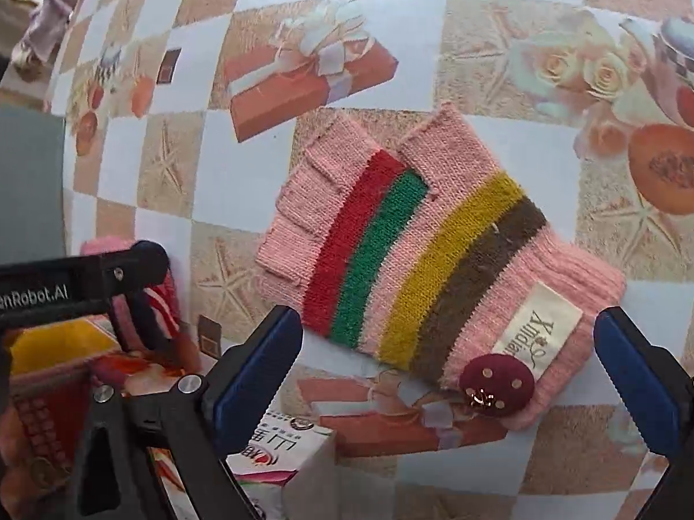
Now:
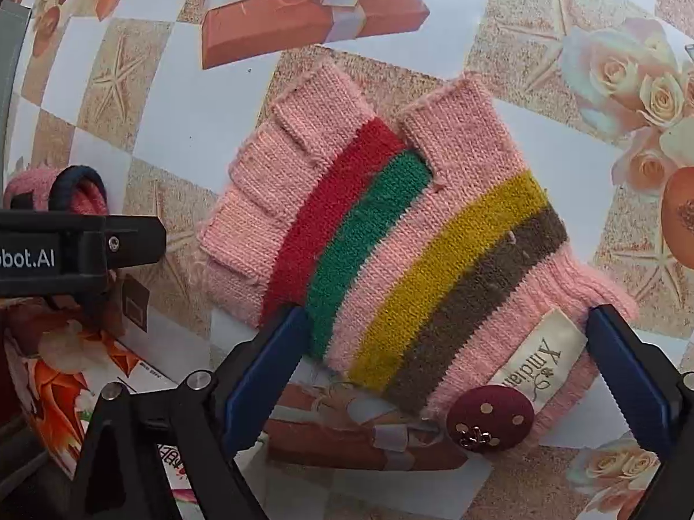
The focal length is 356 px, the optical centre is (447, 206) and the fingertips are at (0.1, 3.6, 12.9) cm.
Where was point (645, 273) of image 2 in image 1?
[630, 227]
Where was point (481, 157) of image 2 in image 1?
[463, 168]
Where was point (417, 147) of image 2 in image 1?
[413, 168]
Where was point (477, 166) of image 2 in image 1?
[461, 175]
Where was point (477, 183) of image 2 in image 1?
[463, 189]
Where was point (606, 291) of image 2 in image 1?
[588, 266]
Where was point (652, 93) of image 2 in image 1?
[595, 73]
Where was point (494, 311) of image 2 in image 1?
[488, 290]
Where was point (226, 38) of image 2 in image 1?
[251, 115]
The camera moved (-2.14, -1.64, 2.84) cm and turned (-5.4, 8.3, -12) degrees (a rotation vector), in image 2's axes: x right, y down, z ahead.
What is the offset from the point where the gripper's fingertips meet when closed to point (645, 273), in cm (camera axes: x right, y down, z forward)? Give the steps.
Same point in image 1: (630, 227)
Lens distortion: too large to triangulate
Depth: about 12.1 cm
Right of the camera: about 7.7 cm
Down from the camera: about 2.6 cm
Offset = (right, down, depth) - fingertips = (7.7, 2.6, 12.1) - (0.1, 3.6, 12.9) = (7.6, -1.0, -0.8) cm
Would closing now pinch that exact spot? no
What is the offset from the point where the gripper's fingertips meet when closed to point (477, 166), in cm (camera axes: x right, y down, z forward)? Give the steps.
Same point in image 1: (461, 175)
Lens distortion: small
With the camera's turn undone = (461, 175) rotated by (5.4, -8.3, 12) degrees = (419, 139)
Shift in x = 419 - 477 = -58 px
Pixels from centre = 419 - 447 = -28 px
Depth = (focal length * move right - pixels from centre * move ahead) / shift = (356 * (-2.14) - (-28) * 2.84) / (-58) = (-761.84 - (-79.52)) / (-58) = -682.32 / (-58) = 11.8 cm
Right of the camera = (x - centre x) * depth / focal length = (477 - 447) * 11.8 / 356 = 1.0 cm
Down from the camera = (y - centre y) * depth / focal length = (166 - 206) * 11.8 / 356 = -1.3 cm
Offset = (right, down, depth) - fingertips = (1.0, -1.3, 11.8) - (0.1, 3.6, 12.9) = (0.9, -4.9, -1.1) cm
Would closing now pinch that exact spot? no
